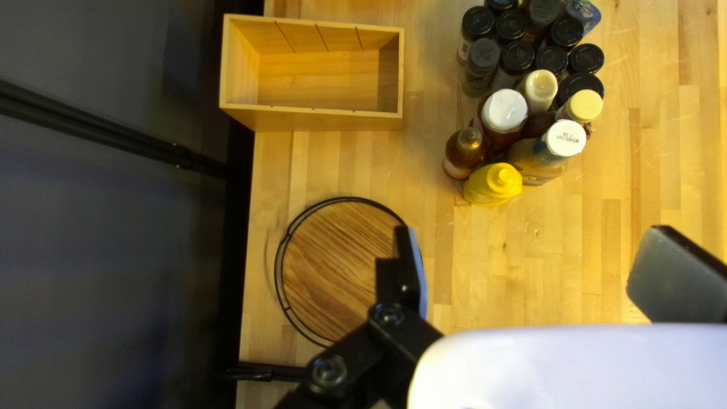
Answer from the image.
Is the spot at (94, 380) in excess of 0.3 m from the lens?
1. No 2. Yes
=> 2. Yes
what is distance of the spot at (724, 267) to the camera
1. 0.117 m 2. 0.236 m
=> 1. 0.117 m
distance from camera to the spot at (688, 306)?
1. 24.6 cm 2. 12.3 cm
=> 2. 12.3 cm
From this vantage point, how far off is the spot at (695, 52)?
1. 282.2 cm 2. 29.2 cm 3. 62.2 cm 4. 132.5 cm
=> 3. 62.2 cm
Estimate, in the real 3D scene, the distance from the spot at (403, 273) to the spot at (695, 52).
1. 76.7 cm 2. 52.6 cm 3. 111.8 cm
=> 1. 76.7 cm
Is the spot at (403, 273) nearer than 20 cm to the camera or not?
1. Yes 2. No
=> 1. Yes
